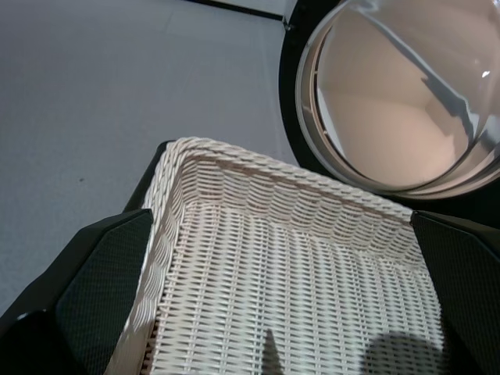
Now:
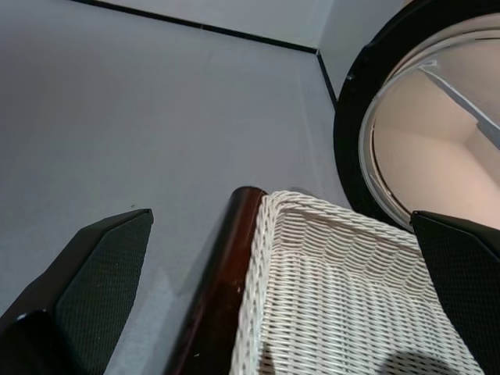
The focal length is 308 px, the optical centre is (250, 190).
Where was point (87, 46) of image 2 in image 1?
[29, 12]
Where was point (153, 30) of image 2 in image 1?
out of view
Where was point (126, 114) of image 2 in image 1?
[74, 85]
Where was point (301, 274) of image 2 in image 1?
[220, 226]
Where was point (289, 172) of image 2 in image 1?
[249, 140]
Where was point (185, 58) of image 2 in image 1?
[141, 26]
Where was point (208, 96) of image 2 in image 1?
[165, 65]
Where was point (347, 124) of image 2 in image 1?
[290, 80]
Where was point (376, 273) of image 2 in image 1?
[303, 223]
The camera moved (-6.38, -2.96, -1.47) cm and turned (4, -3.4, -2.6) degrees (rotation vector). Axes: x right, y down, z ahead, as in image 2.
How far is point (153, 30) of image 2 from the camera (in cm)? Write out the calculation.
In image 1: out of view, so can't triangulate
Depth by eye: about 155.3 cm
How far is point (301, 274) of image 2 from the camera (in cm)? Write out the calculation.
In image 1: (220, 226)
Lens distortion: small
Without the rotation = (220, 226) rotated by (-4, 3.4, 2.6) degrees = (236, 247)
Disparity in x = 236 - 301 = -65 px
Pixels from centre = 236 - 250 = -14 px
Depth = (focal length * move right - pixels from centre * move ahead) / disparity = (308 * (-6.38) - (-14) * (-1.47)) / (-65) = (-1965.04 - 20.58) / (-65) = -1985.62 / (-65) = 30.5 cm
